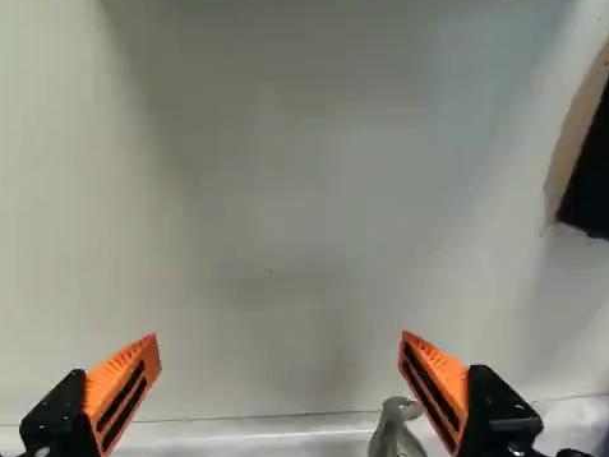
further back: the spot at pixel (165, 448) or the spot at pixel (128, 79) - The spot at pixel (165, 448)
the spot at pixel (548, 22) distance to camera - 22.7 cm
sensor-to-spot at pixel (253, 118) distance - 22.4 cm
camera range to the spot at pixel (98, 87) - 20.4 cm
